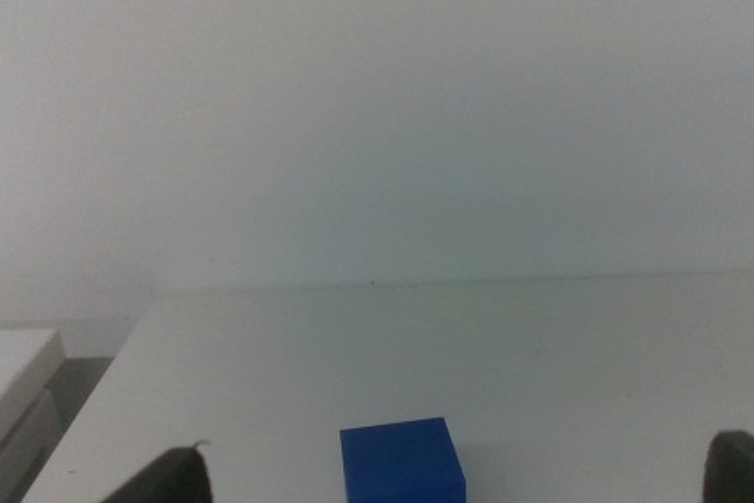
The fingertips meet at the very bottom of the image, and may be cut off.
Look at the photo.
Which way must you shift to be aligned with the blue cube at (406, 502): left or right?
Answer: Left
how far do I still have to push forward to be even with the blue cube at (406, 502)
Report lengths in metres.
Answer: 0.176 metres
